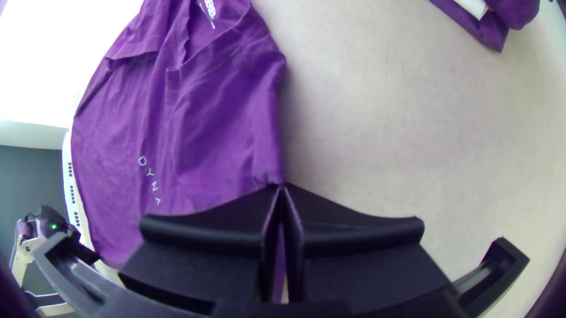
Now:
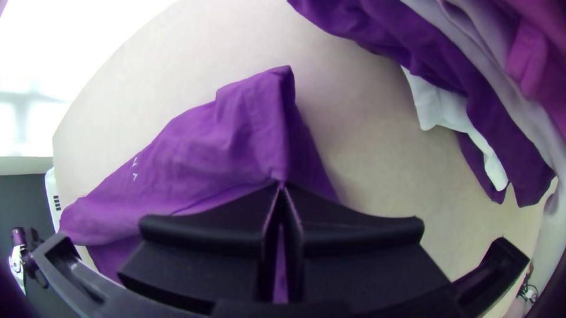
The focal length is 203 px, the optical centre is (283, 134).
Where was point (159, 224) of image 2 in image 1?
on the gripper
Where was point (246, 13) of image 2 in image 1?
out of view
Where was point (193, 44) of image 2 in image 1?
out of view
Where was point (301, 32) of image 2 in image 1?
out of view
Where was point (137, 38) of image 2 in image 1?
out of view
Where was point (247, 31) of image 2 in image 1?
out of view
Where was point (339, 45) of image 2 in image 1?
out of view
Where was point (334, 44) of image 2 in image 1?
out of view
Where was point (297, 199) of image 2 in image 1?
on the gripper
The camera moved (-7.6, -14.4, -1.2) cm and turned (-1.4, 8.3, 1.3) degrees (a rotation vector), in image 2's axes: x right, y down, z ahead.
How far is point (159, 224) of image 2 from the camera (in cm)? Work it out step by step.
Same point in image 1: it moves with the camera, so can't triangulate
Depth ≈ 3.6 cm
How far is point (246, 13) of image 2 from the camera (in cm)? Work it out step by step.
Same point in image 1: out of view, so can't triangulate
Depth ≈ 18.2 cm
